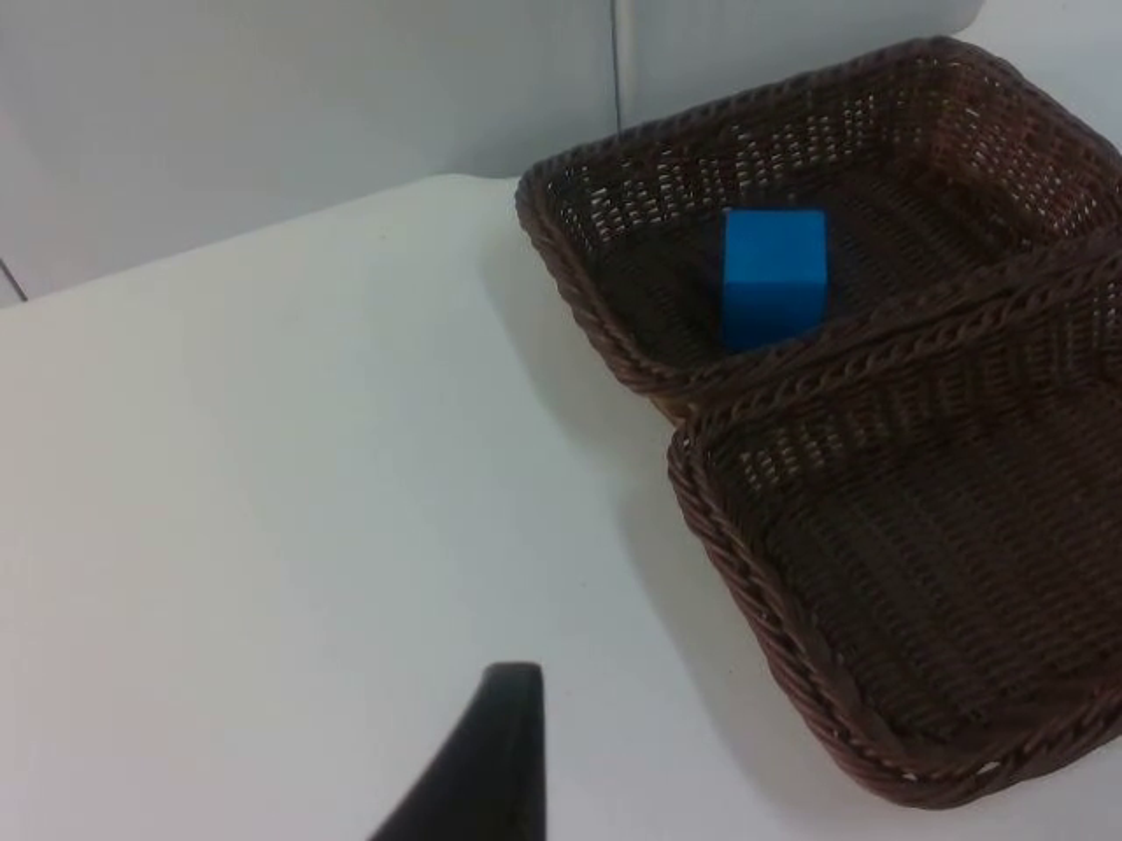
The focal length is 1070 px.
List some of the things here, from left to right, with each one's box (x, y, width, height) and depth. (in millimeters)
brown wicker basket: [517, 39, 605, 381], 640 mm
brown wicker basket: [670, 235, 452, 573], 489 mm
blue cube: [722, 210, 105, 142], 527 mm

